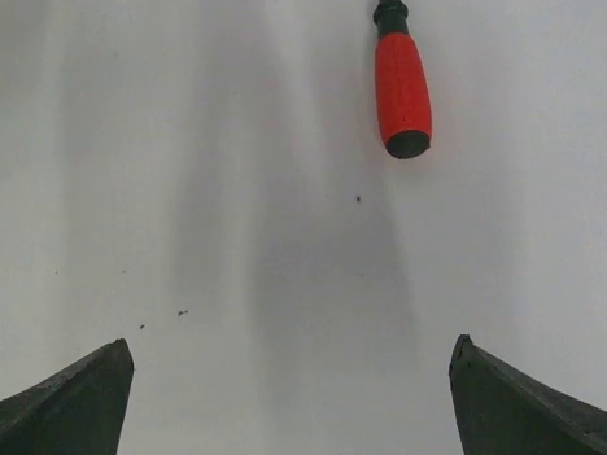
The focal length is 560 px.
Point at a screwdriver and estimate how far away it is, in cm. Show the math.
Position in the image: (401, 90)
Edges: (374, 74), (422, 68)
Apparent size = √((422 − 374)² + (74 − 68)²) = 48 px
Real size ≈ 2.1 cm
Depth = focal length × real size ÷ apparent size = 560 × 2.1 ÷ 48 = 24.5 cm
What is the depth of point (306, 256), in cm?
24.1
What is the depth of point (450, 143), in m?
0.25
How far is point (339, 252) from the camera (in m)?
0.24
